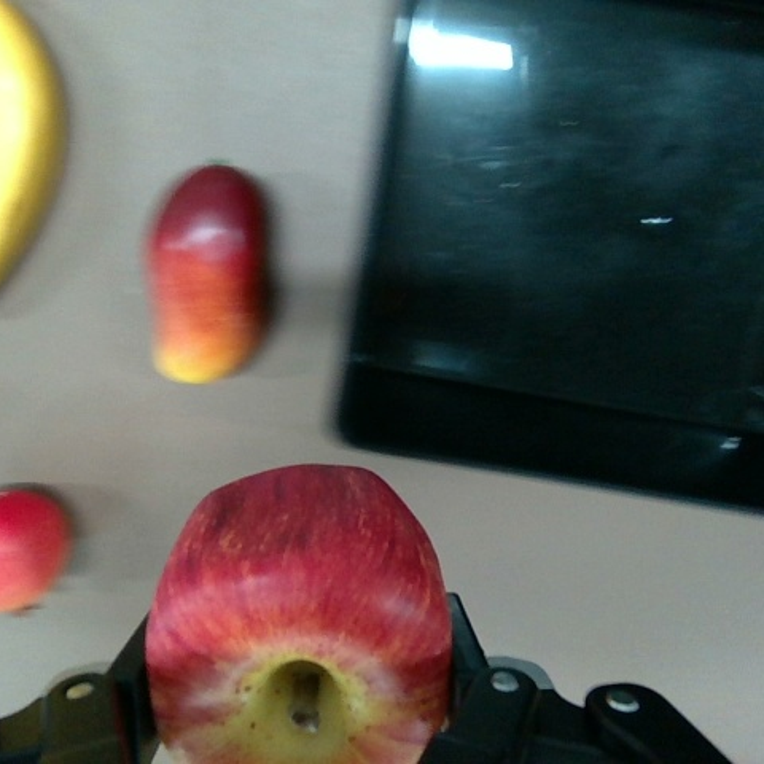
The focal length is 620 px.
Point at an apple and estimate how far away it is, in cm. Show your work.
Location: (300, 624)
Endpoints: (150, 614), (448, 614)
Apparent span = 448 - 150 = 298 px
Physical span: about 6.1 cm
Depth = focal length * physical span / apparent span = 620 * 6.1 / 298 = 12.7 cm
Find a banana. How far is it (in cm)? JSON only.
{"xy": [2, 187], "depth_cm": 32.4}
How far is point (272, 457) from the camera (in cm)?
40.9
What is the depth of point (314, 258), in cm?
36.2
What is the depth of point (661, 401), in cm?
37.9
